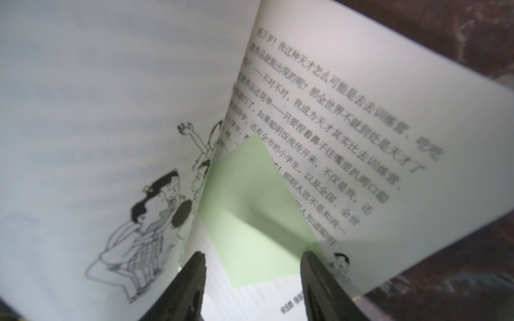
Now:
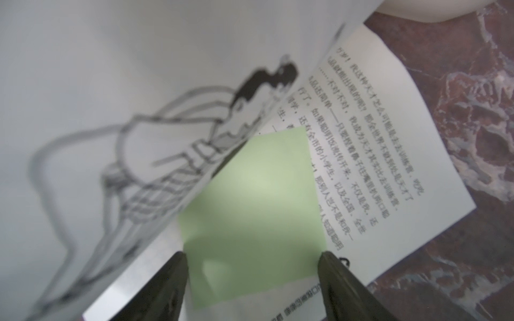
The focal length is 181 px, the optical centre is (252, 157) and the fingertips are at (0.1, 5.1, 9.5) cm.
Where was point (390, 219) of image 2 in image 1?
[393, 201]
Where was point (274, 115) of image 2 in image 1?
[232, 131]
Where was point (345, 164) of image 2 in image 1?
[307, 152]
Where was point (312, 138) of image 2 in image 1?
[266, 139]
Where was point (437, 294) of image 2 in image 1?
out of view
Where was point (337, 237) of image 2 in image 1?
[326, 232]
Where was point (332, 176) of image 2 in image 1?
[298, 168]
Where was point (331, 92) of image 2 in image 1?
[267, 87]
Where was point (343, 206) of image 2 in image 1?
[322, 197]
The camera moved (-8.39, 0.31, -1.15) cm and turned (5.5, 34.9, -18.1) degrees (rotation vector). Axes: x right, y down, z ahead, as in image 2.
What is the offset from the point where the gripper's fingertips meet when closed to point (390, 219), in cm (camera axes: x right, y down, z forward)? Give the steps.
Same point in image 1: (393, 201)
Lens distortion: small
Corrected for the turn = (393, 201) rotated by (-5.5, -34.9, 18.1) degrees = (246, 229)
Disparity in x = 246 - 390 = -144 px
Pixels from centre = 246 - 252 = -6 px
Depth = (focal length * move right - pixels from centre * move ahead) / disparity = (181 * (-8.39) - (-6) * (-1.15)) / (-144) = (-1518.59 - 6.9) / (-144) = -1525.49 / (-144) = 10.6 cm
Right of the camera: about 8.1 cm
Down from the camera: about 3.4 cm
From the fingertips = (right, down, depth) - fingertips = (8.1, 3.4, 10.6) - (0.1, 5.1, 9.5) = (8.0, -1.7, 1.1) cm
Between the fingers? no
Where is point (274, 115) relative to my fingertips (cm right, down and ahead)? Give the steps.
Same point in image 1: (232, 131)
Lens distortion: small
Corrected for the turn = (232, 131) rotated by (-5.5, -34.9, 18.1) degrees = (108, 116)
Disparity in x = 108 - 274 = -166 px
Pixels from centre = 108 - 252 = -144 px
Depth = (focal length * move right - pixels from centre * move ahead) / disparity = (181 * (-8.39) - (-144) * (-1.15)) / (-166) = (-1518.59 - 165.6) / (-166) = -1684.19 / (-166) = 10.1 cm
Right of the camera: about 1.2 cm
Down from the camera: about -2.2 cm
From the fingertips = (right, down, depth) - fingertips = (1.2, -2.2, 10.1) - (0.1, 5.1, 9.5) = (1.1, -7.3, 0.6) cm
Between the fingers? no
